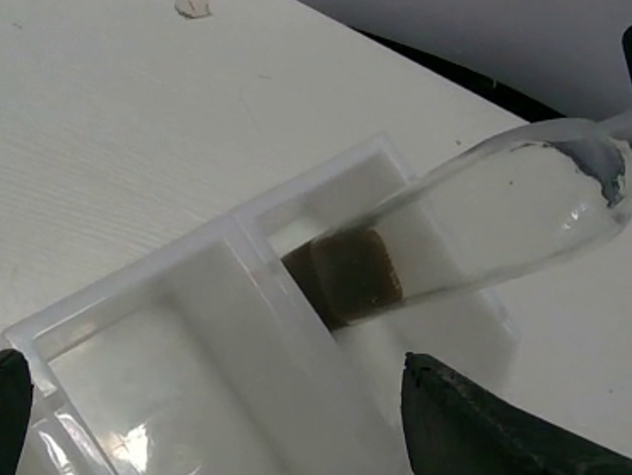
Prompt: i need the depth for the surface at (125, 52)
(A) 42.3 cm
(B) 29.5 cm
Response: (A) 42.3 cm

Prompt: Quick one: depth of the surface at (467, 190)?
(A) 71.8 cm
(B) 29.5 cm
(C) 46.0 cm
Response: (B) 29.5 cm

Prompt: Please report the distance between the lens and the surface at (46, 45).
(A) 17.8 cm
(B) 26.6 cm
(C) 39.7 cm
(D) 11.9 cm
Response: (C) 39.7 cm

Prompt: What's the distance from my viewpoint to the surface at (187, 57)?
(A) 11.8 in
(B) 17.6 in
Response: (B) 17.6 in

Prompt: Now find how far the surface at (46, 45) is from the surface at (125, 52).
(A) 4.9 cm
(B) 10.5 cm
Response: (A) 4.9 cm

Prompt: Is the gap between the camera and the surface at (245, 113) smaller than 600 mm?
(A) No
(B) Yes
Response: (B) Yes

